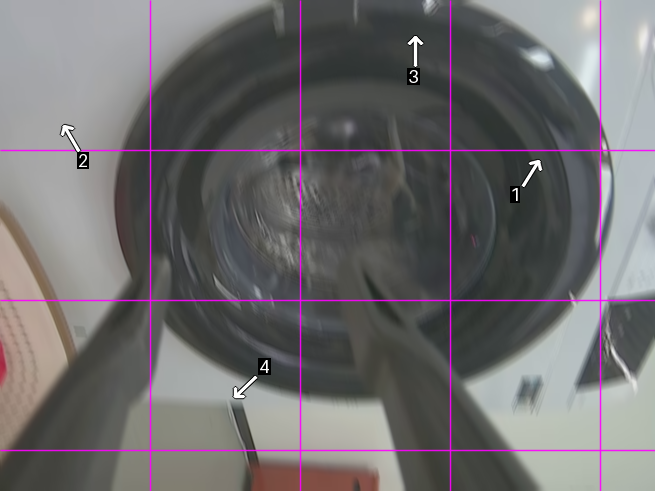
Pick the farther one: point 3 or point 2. point 2
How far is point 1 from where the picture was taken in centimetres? 37.2 cm
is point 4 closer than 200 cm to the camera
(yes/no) yes
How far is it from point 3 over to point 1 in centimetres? 14.8 cm
